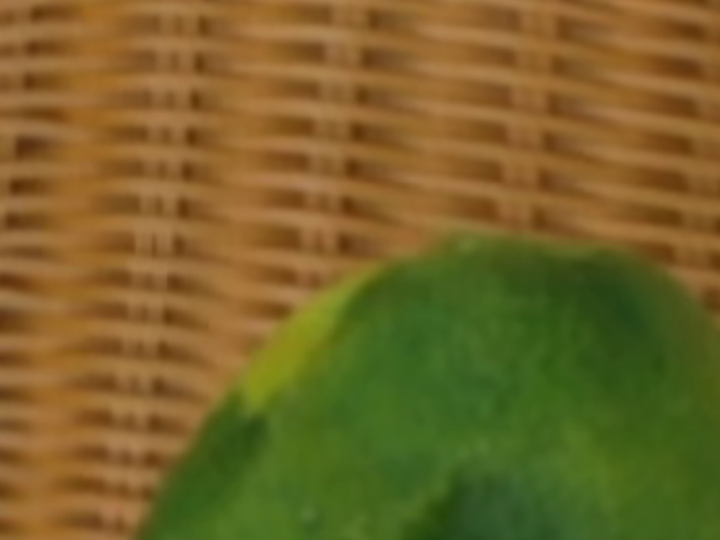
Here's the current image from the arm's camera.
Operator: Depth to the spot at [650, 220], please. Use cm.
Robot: About 22.0 centimeters.
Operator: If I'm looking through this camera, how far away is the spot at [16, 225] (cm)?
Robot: About 22.9 centimeters.
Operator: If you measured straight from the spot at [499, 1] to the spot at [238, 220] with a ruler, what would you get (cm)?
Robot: About 4.8 centimeters.
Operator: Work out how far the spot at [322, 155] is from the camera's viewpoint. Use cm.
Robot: About 22.3 centimeters.
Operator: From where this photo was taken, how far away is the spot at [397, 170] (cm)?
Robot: About 22.2 centimeters.
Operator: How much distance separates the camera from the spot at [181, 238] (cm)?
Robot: About 22.7 centimeters.
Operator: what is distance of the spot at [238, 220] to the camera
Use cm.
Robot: About 22.4 centimeters.
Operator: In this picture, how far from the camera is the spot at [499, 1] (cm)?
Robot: About 21.9 centimeters.
